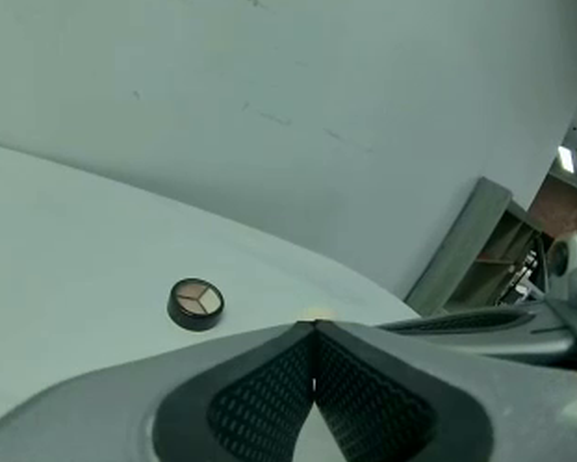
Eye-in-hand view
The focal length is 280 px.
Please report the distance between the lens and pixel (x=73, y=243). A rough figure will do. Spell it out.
twenty-six centimetres
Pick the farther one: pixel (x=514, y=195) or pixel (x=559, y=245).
pixel (x=514, y=195)
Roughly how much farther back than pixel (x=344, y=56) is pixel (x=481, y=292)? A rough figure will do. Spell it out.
ninety-three centimetres
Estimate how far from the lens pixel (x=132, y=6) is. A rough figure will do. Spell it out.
twenty-eight centimetres
